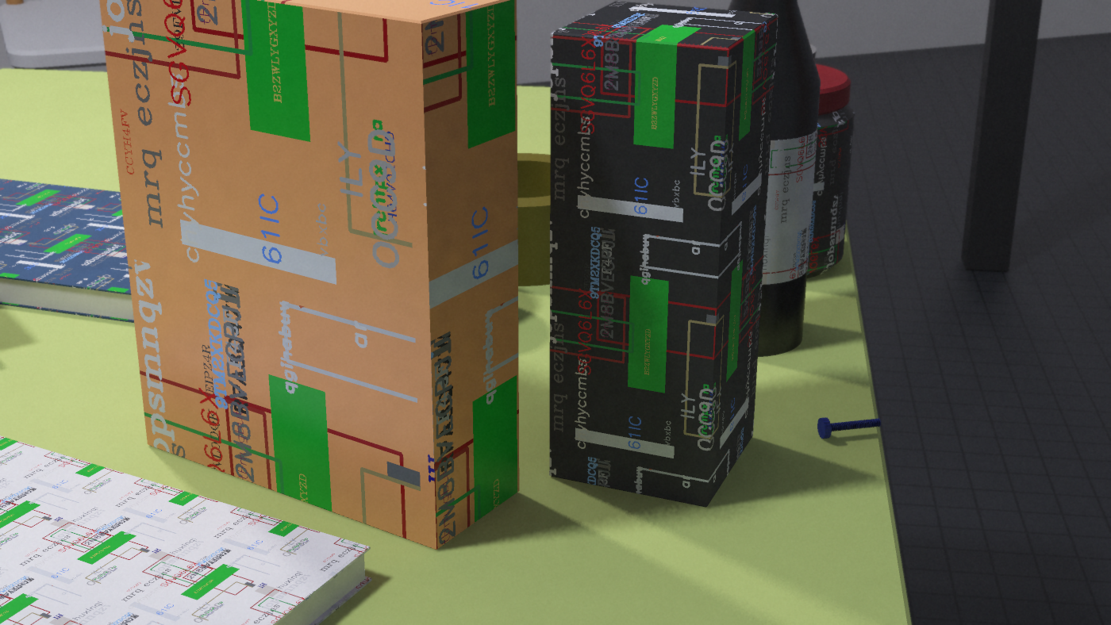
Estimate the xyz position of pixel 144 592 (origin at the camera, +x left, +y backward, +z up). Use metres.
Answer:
(0.148, -0.547, -0.101)

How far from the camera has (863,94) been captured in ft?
12.760

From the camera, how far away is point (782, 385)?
75.0cm

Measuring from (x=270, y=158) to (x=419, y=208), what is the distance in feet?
0.239

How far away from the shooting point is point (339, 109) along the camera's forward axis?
0.557 meters

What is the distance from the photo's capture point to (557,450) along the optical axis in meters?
0.654

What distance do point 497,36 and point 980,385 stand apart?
182.0 cm

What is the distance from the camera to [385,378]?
0.588 meters

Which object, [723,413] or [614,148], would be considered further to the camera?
[723,413]

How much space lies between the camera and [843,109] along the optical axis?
0.864m

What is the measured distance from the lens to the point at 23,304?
841 millimetres

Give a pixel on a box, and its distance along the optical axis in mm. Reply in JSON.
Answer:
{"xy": [657, 243], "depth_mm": 601}

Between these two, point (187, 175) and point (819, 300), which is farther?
point (819, 300)

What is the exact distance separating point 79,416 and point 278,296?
6.50 inches

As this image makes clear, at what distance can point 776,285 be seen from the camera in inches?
30.24

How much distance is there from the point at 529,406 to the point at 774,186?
0.532 ft

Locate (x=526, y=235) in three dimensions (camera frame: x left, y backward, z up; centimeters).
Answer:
(1.6, -86.2, 4.3)
